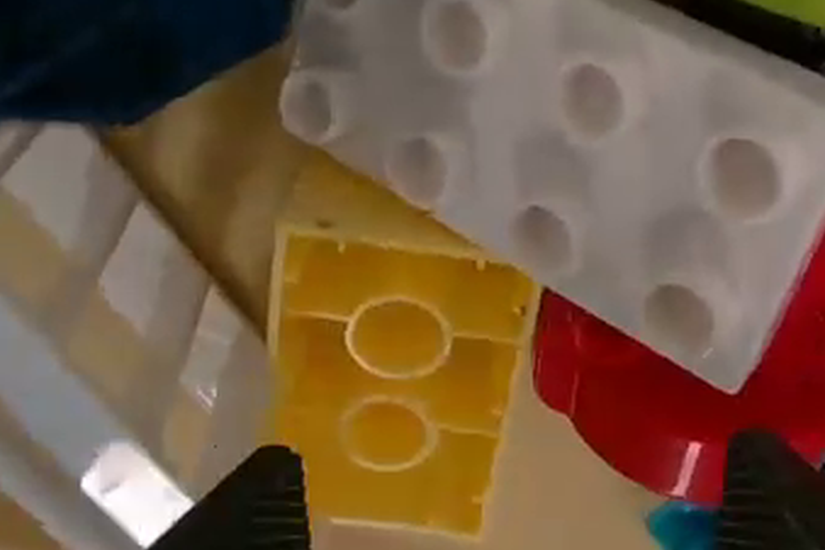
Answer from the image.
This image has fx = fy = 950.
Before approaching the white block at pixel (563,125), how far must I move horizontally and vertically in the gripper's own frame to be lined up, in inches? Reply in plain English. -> Aligning the claw with the white block at pixel (563,125) in the end effector's frame takes 0.2 inches to the right and 1.2 inches up.
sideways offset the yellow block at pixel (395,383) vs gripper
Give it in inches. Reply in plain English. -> The left/right gap between the gripper fingers and the yellow block at pixel (395,383) measures 0.6 inches to the left.
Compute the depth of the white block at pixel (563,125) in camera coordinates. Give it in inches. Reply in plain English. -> The range from the camera to the white block at pixel (563,125) is 3.9 inches.
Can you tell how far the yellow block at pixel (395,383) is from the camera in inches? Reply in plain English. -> The distance between the lens and the yellow block at pixel (395,383) is 4.9 inches.
